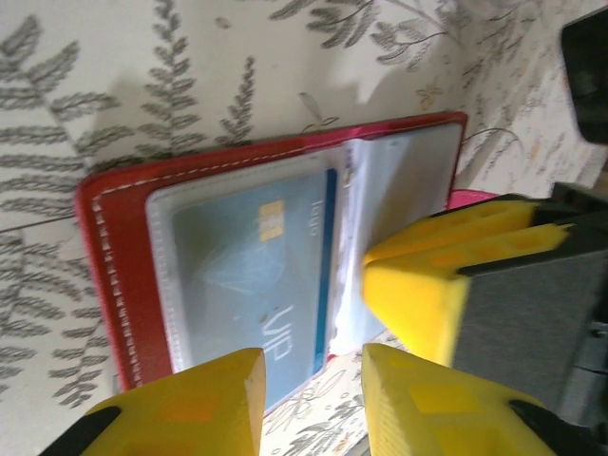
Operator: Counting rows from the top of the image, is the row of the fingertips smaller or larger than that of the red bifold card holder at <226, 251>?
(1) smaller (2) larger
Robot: 2
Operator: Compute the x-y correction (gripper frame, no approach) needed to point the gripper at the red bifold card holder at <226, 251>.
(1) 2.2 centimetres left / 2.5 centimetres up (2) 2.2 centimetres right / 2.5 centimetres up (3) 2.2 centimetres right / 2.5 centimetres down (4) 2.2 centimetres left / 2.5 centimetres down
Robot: 1
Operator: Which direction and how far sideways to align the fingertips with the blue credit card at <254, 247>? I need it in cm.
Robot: 1.6 centimetres left
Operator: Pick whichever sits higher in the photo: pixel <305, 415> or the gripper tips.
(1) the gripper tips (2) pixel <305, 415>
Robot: 1
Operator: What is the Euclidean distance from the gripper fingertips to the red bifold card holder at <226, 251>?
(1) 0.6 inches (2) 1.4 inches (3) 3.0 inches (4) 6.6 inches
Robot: 2
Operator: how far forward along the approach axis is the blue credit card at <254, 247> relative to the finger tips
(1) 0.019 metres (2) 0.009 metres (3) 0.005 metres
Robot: 1
